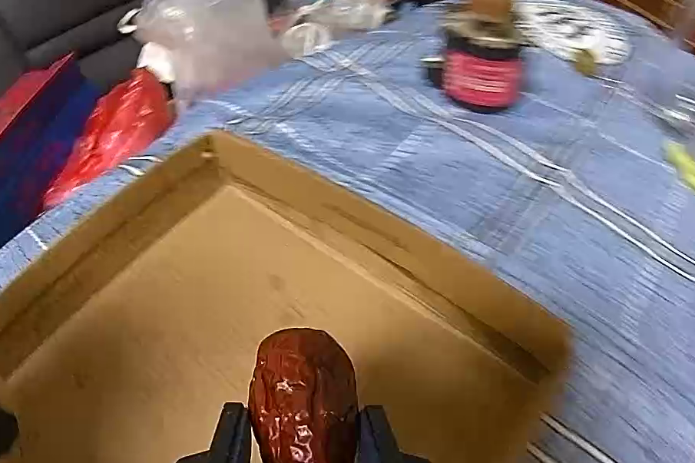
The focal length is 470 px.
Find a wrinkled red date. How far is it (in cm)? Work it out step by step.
Location: (303, 387)
Edge pixels: (250, 413), (356, 413)
Apparent span = 356 − 250 = 106 px
Actual span ≈ 2.6 cm
Depth = focal length × actual span / apparent span = 470 × 2.6 / 106 = 11.5 cm
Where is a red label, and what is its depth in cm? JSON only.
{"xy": [482, 82], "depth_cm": 26.0}
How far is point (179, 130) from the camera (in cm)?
28.6
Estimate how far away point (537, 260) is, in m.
0.208
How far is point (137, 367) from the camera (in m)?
0.200
